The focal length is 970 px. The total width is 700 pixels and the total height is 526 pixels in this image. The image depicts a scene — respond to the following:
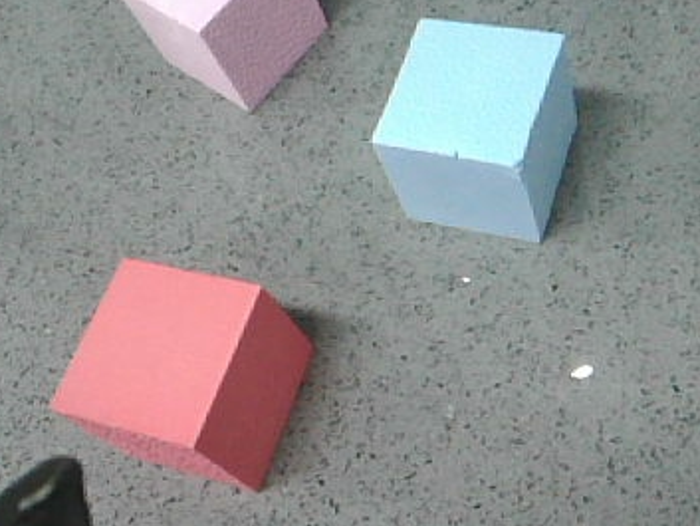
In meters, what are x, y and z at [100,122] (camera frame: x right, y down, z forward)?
(-0.124, -0.070, 0.495)

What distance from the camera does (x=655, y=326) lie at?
36.5 cm

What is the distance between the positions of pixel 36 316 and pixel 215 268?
0.280ft

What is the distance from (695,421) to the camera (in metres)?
0.345

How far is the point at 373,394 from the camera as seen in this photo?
0.386 metres

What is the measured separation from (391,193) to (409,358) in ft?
0.258

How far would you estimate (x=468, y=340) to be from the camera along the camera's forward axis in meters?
0.384

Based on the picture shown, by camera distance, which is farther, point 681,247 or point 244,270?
point 244,270

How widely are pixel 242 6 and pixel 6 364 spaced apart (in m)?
0.188

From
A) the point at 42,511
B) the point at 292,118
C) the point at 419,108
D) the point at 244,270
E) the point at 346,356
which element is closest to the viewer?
the point at 42,511

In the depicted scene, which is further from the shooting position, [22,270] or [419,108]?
[22,270]

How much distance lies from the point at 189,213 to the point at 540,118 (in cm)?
17.6

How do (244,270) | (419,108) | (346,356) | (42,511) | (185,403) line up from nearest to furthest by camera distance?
1. (42,511)
2. (185,403)
3. (419,108)
4. (346,356)
5. (244,270)

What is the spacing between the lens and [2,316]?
17.97 inches

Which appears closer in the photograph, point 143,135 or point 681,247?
point 681,247

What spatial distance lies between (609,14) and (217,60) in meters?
0.178

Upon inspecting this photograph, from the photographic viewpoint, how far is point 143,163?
1.558 feet

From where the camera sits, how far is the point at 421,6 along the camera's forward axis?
471mm

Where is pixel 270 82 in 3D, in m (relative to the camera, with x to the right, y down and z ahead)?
(-0.038, -0.086, 0.469)

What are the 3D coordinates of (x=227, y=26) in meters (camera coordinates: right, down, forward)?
(-0.053, -0.103, 0.430)

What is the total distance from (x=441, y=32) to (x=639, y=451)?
0.175 meters

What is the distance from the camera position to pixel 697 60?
0.413 m

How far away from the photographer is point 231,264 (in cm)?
43.3
